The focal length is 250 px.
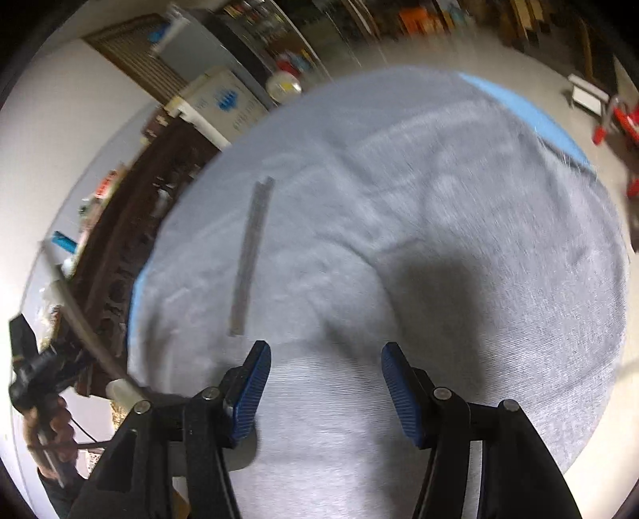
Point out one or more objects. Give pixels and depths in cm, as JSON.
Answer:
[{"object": "grey cloth", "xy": [459, 240], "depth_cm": 17.3}]

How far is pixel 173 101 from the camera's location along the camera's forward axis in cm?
104.6

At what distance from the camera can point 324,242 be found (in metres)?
0.242

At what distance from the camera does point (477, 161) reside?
18.7cm

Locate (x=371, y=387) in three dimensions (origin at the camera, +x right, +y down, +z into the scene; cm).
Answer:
(3.4, 7.7, 16.5)

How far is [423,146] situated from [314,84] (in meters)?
2.964

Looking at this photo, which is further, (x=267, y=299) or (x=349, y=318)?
(x=267, y=299)

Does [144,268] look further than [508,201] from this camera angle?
Yes

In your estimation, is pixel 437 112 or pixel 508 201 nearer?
pixel 508 201

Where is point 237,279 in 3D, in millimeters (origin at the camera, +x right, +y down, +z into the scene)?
(-108, -3, 291)

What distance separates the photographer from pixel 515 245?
14.6 cm

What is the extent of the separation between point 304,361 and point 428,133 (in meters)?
0.283

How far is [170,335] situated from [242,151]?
0.420 meters

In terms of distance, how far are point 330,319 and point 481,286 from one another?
124mm

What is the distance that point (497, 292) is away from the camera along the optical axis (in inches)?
5.65

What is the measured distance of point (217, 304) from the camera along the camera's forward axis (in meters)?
0.294

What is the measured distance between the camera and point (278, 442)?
7.03 inches

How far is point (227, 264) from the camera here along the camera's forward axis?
31.6cm
